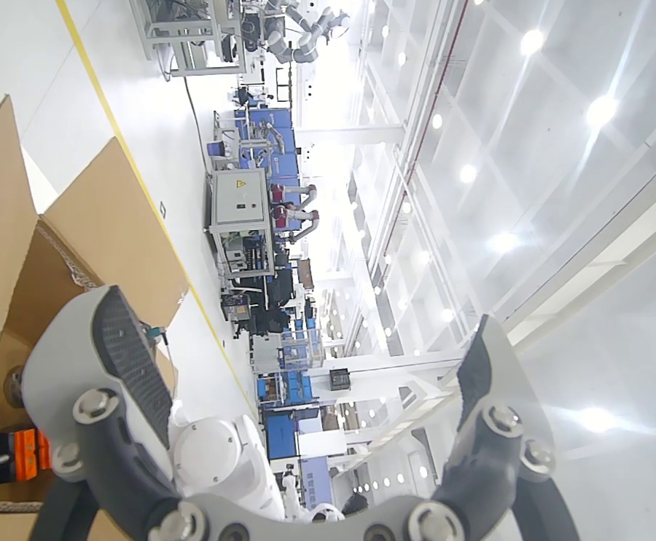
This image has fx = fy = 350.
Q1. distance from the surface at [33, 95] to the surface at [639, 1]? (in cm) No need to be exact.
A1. It comes to 431 cm.

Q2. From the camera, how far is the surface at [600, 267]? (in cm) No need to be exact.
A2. 326 cm.

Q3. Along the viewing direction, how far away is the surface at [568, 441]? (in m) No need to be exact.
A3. The surface at [568, 441] sits about 3.59 m away.

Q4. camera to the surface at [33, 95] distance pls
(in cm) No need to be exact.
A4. About 145 cm from the camera.

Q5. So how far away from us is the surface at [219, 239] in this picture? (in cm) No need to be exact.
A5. The surface at [219, 239] sits about 476 cm away.

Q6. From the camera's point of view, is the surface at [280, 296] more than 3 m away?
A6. Yes.

